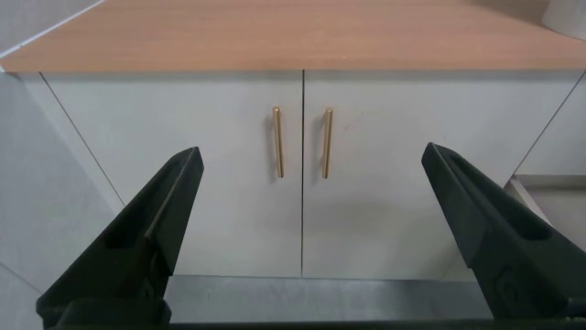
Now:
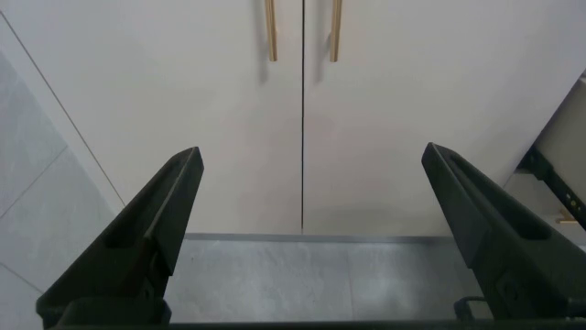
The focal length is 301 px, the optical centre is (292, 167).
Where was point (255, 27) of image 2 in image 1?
[268, 153]
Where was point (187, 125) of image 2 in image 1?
[212, 206]
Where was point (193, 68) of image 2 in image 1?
[220, 174]
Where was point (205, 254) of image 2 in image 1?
[219, 287]
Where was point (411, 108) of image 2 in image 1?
[385, 199]
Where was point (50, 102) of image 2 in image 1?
[109, 190]
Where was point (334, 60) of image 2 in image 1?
[325, 176]
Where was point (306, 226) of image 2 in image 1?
[305, 267]
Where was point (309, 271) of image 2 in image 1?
[307, 304]
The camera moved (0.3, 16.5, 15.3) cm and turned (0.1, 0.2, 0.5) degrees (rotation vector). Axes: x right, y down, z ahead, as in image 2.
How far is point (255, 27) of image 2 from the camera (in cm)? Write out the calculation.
Same point in image 1: (268, 153)
Lens distortion: small
Corrected for the turn = (268, 153) rotated by (-0.1, -0.2, -0.5) degrees = (267, 154)
Shift in y = 154 - 27 = 127 px
Pixels from centre = 154 - 167 = -13 px
Depth = (focal length * move down - pixels from centre * move ahead) / shift = (301 * 16.5 - (-13) * 15.3) / 127 = (4966.5 - (-198.9)) / 127 = 5165.4 / 127 = 40.7 cm
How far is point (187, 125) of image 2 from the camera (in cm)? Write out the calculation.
Same point in image 1: (212, 206)
Lens distortion: small
Corrected for the turn = (212, 206) rotated by (-0.1, -0.2, -0.5) degrees = (211, 207)
Shift in y = 207 - 125 = 82 px
Pixels from centre = 207 - 167 = 40 px
Depth = (focal length * move down - pixels from centre * move ahead) / shift = (301 * 16.5 - 40 * 15.3) / 82 = (4966.5 - 612) / 82 = 4354.5 / 82 = 53.1 cm
